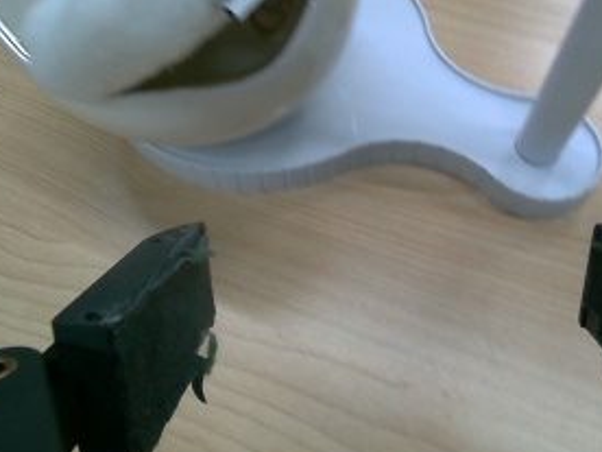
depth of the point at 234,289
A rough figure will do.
196 mm
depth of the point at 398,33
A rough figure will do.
239 mm
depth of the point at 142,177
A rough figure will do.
227 mm
